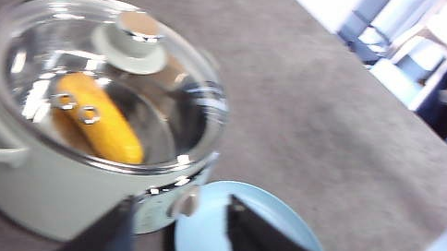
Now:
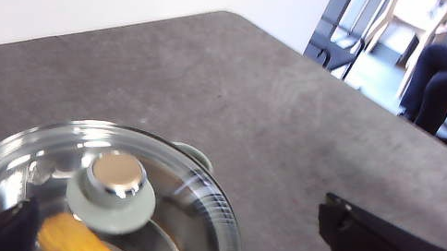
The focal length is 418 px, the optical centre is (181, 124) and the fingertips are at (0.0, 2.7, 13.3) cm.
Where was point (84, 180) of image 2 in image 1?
[111, 29]
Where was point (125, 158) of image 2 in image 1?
[148, 18]
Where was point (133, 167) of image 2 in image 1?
[154, 27]
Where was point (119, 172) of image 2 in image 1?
[141, 26]
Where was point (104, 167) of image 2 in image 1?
[130, 18]
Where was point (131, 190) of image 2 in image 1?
[148, 38]
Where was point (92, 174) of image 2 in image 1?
[119, 20]
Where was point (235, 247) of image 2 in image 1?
[222, 122]
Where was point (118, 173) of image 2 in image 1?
[140, 26]
